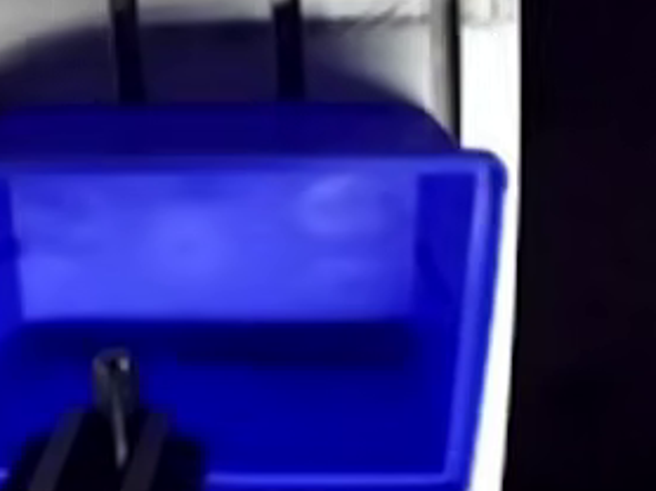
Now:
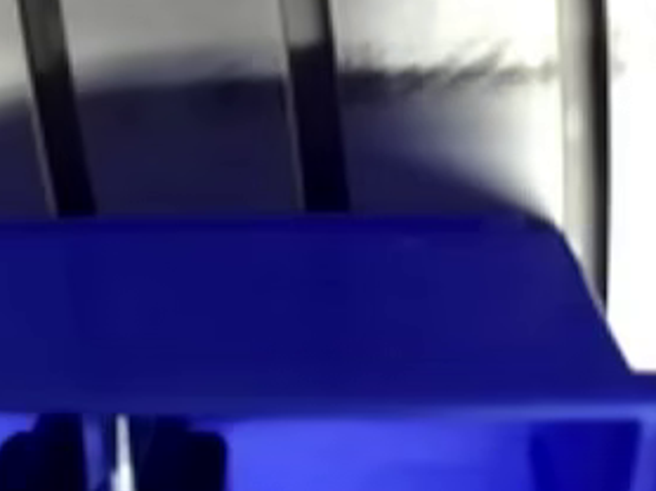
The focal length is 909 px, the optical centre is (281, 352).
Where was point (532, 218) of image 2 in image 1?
[416, 108]
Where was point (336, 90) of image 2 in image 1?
[301, 31]
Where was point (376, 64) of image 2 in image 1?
[325, 14]
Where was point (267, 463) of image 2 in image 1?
[247, 267]
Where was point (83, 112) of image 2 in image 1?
[143, 38]
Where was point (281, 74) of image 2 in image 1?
[268, 19]
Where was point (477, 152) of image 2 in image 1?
[383, 70]
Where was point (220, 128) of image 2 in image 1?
[229, 49]
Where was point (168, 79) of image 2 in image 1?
[199, 18]
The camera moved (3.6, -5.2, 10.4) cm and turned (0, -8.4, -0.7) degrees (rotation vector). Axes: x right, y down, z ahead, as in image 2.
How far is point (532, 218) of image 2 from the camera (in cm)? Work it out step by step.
In image 1: (416, 108)
Lens distortion: too large to triangulate
Depth ≈ 16.7 cm
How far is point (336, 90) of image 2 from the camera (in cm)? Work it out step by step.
In image 1: (301, 31)
Lens distortion: too large to triangulate
Depth ≈ 16.7 cm
